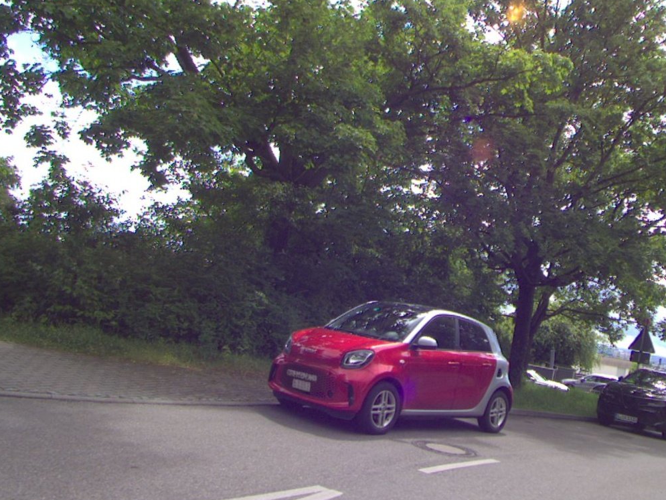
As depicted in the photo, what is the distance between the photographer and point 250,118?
10743 mm

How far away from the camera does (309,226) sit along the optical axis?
17.0 m

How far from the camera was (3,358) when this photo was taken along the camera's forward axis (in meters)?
8.47

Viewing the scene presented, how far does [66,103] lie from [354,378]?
9.81 metres

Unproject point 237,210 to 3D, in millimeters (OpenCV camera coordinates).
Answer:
(-2217, -887, 16252)

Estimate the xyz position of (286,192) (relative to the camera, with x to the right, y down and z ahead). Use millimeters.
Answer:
(-925, -1145, 14189)

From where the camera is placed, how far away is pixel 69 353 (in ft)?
30.9

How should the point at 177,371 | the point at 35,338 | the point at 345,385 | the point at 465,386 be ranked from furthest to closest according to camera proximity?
the point at 35,338 > the point at 177,371 > the point at 465,386 > the point at 345,385

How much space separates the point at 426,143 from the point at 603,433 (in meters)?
9.31

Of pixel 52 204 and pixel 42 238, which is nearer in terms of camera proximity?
pixel 42 238

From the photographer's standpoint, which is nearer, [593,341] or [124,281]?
[124,281]

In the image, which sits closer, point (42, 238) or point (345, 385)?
point (345, 385)

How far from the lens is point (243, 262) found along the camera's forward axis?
13692 mm

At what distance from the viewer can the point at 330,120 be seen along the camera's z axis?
10421 millimetres

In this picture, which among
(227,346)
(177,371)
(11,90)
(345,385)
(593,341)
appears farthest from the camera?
(593,341)

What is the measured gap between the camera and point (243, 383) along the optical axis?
9357 millimetres

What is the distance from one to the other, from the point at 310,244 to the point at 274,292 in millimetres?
2927

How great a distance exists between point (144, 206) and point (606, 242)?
10.6 m

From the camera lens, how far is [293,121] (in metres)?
11.0

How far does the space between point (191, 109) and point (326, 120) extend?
2.00m

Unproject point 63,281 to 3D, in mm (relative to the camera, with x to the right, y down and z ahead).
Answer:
(-4151, 491, 10942)

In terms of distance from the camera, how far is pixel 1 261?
11.3 m

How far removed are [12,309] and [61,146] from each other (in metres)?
3.88
